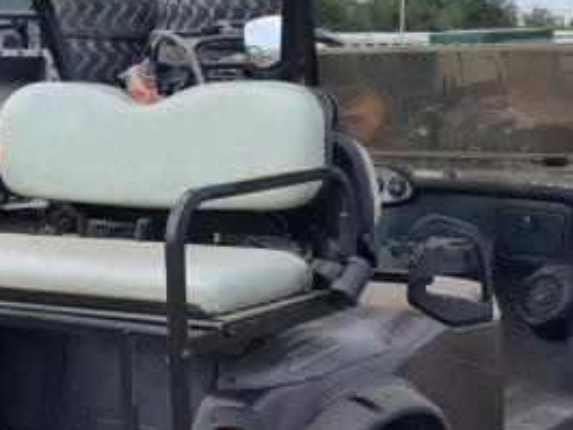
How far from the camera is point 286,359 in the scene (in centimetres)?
270

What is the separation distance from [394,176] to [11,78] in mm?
7946

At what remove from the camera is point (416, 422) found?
2.91 meters

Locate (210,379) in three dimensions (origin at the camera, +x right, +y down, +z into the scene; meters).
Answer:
(-0.16, 0.35, 2.72)

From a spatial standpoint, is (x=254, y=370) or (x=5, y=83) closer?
(x=254, y=370)

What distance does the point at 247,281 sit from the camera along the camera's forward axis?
255cm

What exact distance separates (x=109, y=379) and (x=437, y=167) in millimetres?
1660

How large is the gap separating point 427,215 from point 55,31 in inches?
51.2

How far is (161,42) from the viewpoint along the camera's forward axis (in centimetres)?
1040

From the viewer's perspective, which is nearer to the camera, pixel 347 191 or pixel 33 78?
pixel 347 191

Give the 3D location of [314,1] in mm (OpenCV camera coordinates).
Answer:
(94, -714, 4357)

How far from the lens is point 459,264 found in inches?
134

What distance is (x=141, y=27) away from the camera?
13.4 meters

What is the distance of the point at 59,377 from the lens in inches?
122

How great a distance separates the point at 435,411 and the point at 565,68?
1.51m

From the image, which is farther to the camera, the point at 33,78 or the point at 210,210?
the point at 33,78

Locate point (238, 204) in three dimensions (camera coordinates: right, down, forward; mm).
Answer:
(-107, -24, 2914)

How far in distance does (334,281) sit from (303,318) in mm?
116

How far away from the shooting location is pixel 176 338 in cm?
225

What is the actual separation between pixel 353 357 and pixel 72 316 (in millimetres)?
628

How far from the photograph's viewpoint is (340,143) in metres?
2.97
